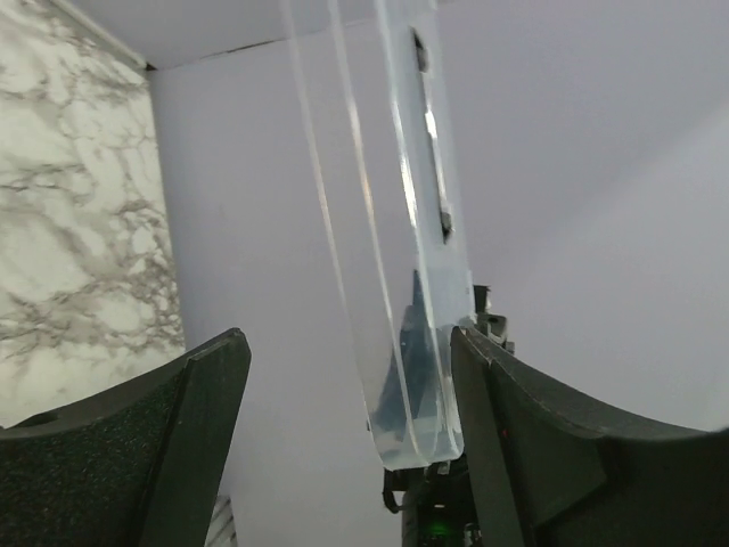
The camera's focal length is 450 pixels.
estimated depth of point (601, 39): 24.3 inches
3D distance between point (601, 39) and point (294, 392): 27.6 inches
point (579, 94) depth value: 24.5 inches
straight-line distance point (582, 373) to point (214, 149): 26.7 inches
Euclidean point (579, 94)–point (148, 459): 27.6 inches
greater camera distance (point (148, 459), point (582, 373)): point (582, 373)
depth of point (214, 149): 29.9 inches
